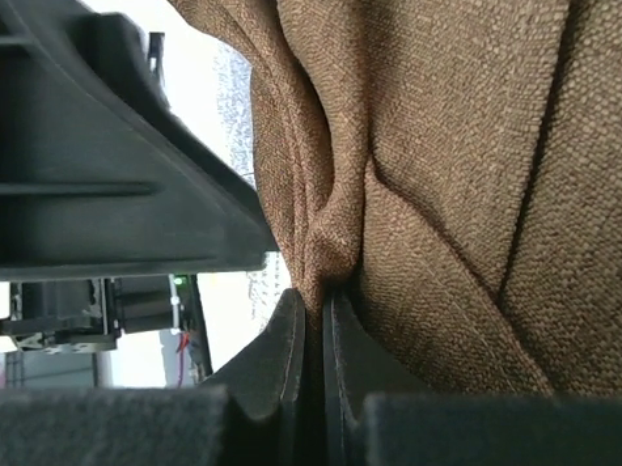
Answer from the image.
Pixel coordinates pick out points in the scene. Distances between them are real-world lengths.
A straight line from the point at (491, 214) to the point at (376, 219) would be 3.3cm long.
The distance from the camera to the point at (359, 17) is 11.5cm.
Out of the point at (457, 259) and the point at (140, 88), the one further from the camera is the point at (140, 88).
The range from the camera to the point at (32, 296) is 40.7cm.
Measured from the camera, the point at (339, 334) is 10.4cm away.
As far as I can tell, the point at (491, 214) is 9.5cm from the camera.
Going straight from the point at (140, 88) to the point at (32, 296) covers 32.8cm.
